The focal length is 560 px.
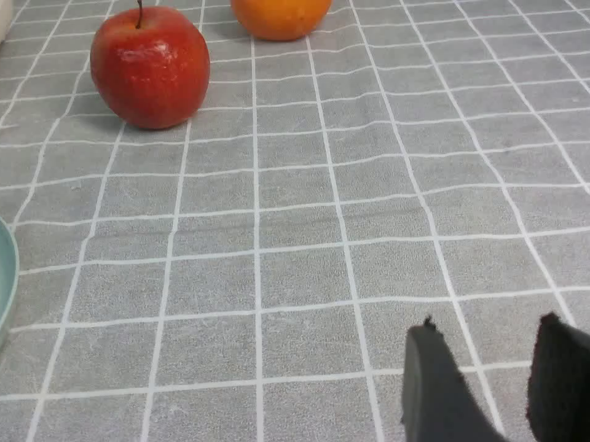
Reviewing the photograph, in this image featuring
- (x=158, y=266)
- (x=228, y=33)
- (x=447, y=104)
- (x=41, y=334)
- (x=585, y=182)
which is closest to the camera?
(x=41, y=334)

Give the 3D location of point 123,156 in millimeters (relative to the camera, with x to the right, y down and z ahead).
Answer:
(-117, -44, 377)

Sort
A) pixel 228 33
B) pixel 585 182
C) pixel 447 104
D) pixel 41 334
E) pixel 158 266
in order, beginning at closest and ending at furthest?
pixel 41 334, pixel 158 266, pixel 585 182, pixel 447 104, pixel 228 33

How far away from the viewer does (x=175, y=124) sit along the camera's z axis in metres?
0.40

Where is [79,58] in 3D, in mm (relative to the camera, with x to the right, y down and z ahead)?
(-193, -146, 496)

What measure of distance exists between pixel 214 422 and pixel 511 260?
0.551 ft

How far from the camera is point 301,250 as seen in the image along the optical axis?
0.30m

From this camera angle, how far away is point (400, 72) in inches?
17.43

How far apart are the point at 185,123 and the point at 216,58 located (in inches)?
4.03

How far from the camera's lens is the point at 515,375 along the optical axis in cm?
24.1

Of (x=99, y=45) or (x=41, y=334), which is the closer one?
(x=41, y=334)

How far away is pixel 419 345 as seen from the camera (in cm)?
10.1

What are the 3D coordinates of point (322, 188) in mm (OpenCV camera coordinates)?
(17, -20, 343)

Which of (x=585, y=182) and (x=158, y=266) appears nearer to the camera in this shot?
(x=158, y=266)

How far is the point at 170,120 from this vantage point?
0.39 metres

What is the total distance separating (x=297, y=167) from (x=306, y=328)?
129mm

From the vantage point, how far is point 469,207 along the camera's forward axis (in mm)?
322

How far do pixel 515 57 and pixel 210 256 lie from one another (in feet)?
0.99

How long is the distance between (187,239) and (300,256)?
0.07m

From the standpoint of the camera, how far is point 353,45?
0.48 meters

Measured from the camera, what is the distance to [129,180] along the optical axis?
0.36 meters

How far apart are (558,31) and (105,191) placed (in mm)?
386

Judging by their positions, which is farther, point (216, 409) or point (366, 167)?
point (366, 167)
